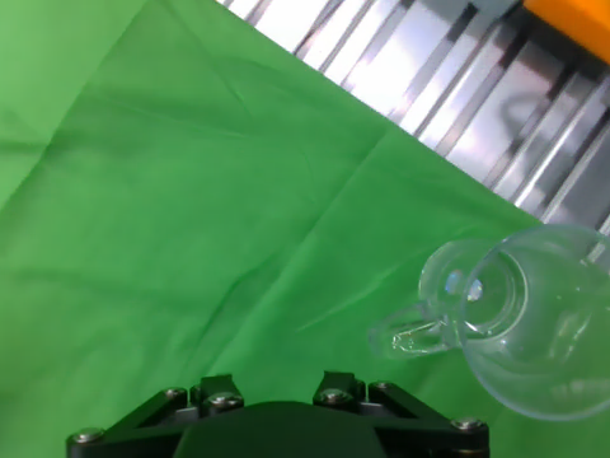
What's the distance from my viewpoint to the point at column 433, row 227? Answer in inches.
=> It's 15.5 inches away.
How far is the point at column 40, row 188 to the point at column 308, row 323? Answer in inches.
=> Around 8.0 inches, point to point.
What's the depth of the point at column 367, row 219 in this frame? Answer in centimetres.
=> It's roughly 39.2 centimetres from the lens.
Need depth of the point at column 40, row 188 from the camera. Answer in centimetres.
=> I'd estimate 38.2 centimetres.
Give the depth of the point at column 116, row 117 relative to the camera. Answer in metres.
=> I'd estimate 0.382 metres.
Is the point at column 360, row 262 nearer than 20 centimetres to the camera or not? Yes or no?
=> No.
